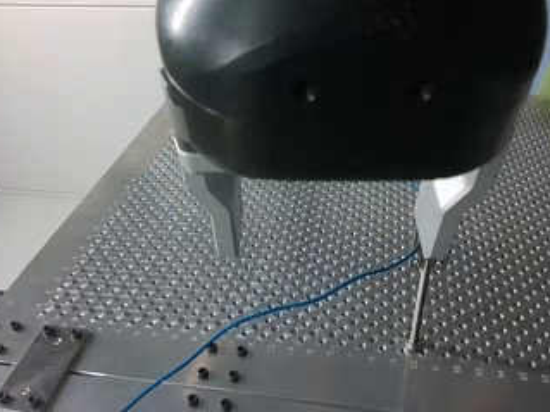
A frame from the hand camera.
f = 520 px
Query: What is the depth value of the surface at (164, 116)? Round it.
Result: Close to 0.97 meters.
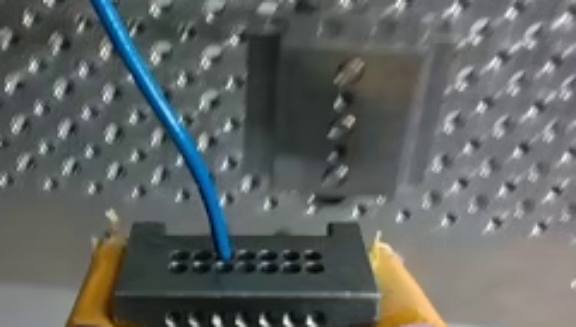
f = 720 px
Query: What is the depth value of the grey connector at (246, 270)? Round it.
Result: Close to 0.13 meters.
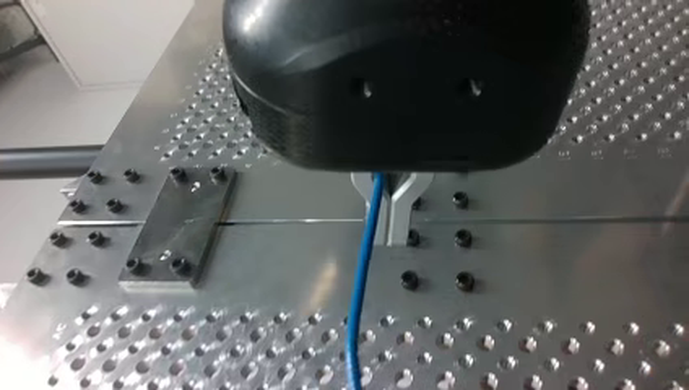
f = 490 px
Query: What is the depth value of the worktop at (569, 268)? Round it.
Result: Close to 0.27 meters.
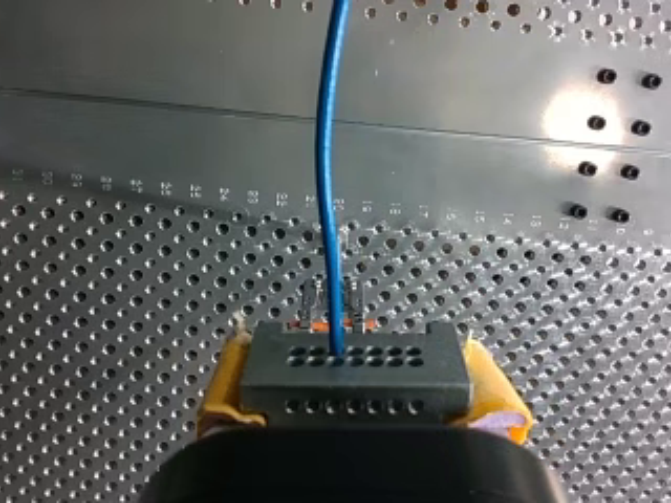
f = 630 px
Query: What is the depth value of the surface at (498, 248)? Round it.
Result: Close to 0.45 meters.
